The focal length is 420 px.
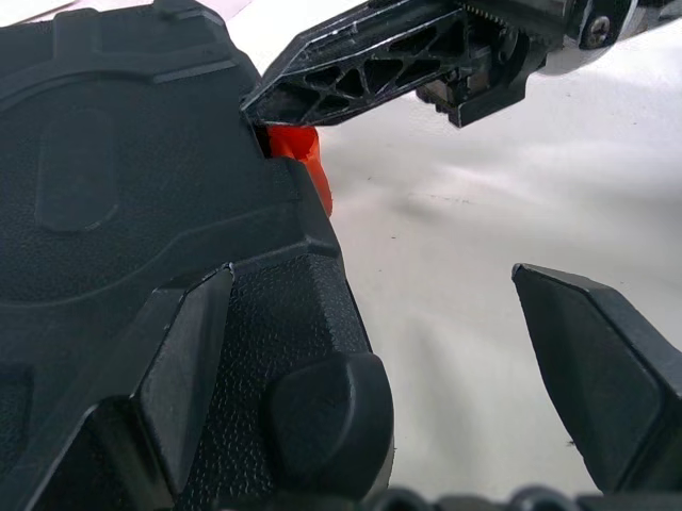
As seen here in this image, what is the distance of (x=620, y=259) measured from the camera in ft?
0.604

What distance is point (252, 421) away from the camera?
8.6 centimetres

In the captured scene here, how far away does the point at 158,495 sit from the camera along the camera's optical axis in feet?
0.218

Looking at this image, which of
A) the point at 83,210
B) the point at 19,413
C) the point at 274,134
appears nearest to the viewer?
the point at 19,413

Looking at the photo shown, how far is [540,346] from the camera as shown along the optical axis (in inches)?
3.70

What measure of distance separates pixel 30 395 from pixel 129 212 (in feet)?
0.166

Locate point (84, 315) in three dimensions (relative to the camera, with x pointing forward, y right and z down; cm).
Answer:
(9.6, -5.9, 1.3)

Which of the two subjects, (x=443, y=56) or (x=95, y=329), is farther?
(x=443, y=56)

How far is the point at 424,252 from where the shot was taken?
0.612 feet

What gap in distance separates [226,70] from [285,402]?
127 millimetres

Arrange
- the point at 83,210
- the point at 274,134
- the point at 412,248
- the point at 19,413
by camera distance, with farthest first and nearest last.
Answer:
the point at 412,248, the point at 274,134, the point at 83,210, the point at 19,413

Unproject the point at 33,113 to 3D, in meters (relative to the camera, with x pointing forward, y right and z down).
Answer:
(0.140, -0.104, -0.049)

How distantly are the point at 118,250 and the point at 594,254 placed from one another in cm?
18.7

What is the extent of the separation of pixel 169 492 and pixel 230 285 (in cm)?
4.5

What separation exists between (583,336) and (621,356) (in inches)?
0.40

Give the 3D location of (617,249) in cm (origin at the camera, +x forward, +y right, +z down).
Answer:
(18.8, 12.5, -0.4)

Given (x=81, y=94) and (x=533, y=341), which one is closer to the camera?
(x=533, y=341)

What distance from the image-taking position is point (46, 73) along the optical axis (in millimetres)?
152

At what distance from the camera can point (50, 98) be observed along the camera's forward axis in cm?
14.6

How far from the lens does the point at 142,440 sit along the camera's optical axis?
61 millimetres

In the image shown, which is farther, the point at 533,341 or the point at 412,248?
the point at 412,248

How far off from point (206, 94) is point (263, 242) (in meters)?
0.072

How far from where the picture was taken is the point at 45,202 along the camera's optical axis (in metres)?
0.116
